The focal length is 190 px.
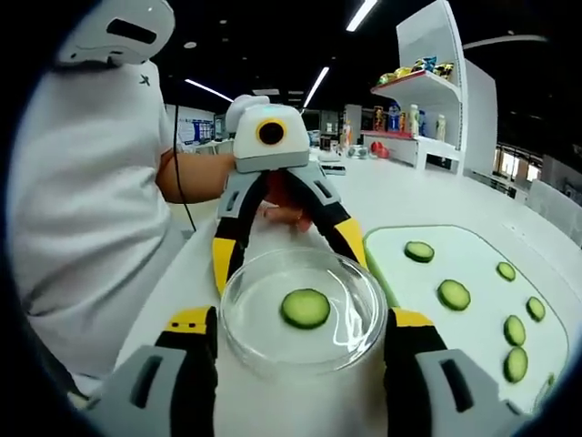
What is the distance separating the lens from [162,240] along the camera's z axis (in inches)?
7.00

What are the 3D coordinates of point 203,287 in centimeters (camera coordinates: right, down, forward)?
(-8.2, 5.6, 13.6)

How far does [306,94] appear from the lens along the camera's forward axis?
514.3 cm

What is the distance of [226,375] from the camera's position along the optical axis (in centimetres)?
7.3

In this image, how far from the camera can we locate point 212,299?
0.125 metres

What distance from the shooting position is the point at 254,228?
0.756ft

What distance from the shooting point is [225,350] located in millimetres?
88

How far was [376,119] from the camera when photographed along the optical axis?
1.218 m

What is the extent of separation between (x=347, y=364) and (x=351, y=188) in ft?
1.153

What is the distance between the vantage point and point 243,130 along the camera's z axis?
15.9 cm

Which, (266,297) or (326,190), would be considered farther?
(326,190)

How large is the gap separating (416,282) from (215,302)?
15.9cm

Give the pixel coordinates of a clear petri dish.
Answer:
(300,362)

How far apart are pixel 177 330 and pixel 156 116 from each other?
0.285m

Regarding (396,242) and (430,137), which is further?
(430,137)

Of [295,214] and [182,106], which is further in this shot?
[182,106]

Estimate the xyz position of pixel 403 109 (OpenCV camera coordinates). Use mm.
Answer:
(780, -843, 1156)

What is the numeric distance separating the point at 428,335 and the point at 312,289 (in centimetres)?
8.5
